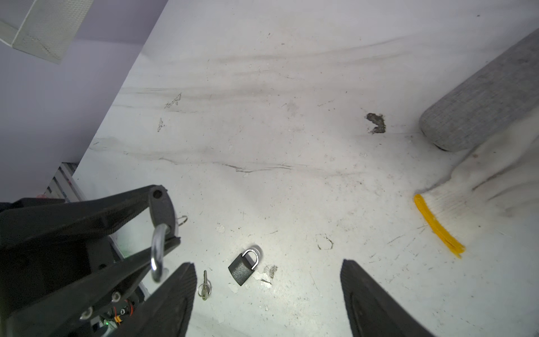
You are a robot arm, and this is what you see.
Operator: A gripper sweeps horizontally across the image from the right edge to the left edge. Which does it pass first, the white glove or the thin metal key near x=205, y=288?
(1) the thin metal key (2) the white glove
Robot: (2)
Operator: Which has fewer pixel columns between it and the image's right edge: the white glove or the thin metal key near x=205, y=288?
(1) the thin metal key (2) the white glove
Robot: (2)
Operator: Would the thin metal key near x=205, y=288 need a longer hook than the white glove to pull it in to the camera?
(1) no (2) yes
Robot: (2)
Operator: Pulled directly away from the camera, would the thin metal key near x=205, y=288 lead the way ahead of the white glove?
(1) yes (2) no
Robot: (1)
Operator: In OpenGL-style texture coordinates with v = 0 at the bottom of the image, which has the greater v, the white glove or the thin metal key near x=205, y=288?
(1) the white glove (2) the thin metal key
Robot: (1)
